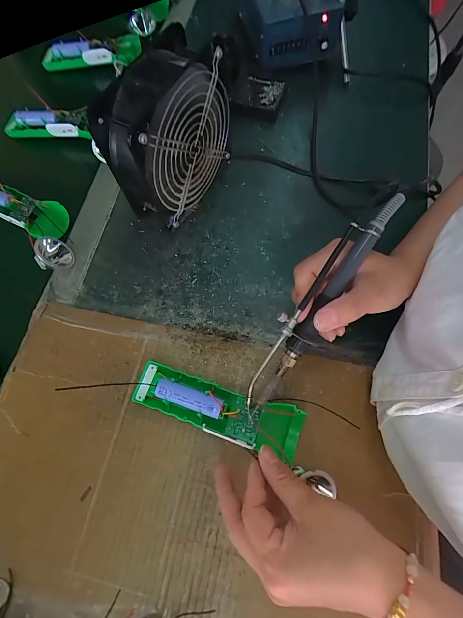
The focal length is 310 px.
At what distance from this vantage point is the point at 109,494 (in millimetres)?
284

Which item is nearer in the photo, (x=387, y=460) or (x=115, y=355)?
(x=387, y=460)

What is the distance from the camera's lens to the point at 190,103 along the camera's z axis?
27.6 cm

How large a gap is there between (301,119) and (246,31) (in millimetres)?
117

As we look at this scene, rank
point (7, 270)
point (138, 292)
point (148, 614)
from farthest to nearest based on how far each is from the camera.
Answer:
point (7, 270)
point (138, 292)
point (148, 614)

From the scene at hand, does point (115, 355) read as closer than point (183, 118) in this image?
No

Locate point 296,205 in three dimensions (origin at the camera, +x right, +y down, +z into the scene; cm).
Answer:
(8.1, -12.9, 38.6)

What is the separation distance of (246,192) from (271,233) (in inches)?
2.57

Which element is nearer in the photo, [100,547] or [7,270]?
[100,547]

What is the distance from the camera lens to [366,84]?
40.7 cm

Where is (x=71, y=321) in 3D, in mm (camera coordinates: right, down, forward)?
(-173, 14, 334)

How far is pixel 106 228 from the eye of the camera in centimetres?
37.6

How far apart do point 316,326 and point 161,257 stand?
0.692ft

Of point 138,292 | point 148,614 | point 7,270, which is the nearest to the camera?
point 148,614

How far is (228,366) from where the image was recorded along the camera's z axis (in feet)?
1.05

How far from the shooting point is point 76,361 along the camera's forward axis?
1.062 ft

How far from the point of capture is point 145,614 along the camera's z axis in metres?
0.25

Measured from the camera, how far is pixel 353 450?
0.953 feet

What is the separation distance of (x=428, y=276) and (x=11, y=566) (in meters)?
0.42

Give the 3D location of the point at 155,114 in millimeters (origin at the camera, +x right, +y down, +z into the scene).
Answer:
(-62, -157, 251)

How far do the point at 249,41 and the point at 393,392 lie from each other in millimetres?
433

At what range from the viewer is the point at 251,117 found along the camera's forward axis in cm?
40.4

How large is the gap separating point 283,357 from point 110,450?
0.19 metres
